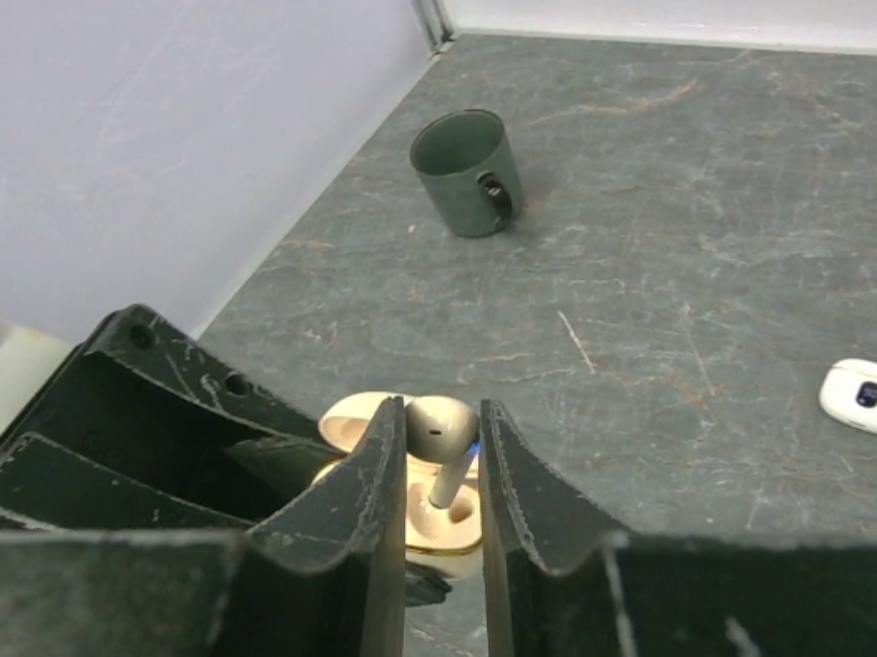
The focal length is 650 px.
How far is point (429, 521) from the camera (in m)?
0.17
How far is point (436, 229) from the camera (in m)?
0.66
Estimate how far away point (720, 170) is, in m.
0.58
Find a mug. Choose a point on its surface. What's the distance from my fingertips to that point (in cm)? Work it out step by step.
Where the fingertips would meet: pixel (446, 417), depth ~ 14.9 cm
Mug: pixel (460, 155), depth ~ 62.1 cm
Ahead = object depth - fingertip depth = 62.1 - 14.9 = 47.2 cm
Right of the fingertips ~ 0.7 cm
Down from the fingertips ~ -18.5 cm
Straight-line distance = sqrt(ahead**2 + right**2 + down**2) = sqrt(47.2**2 + 0.7**2 + (-18.5)**2) = 50.7 cm
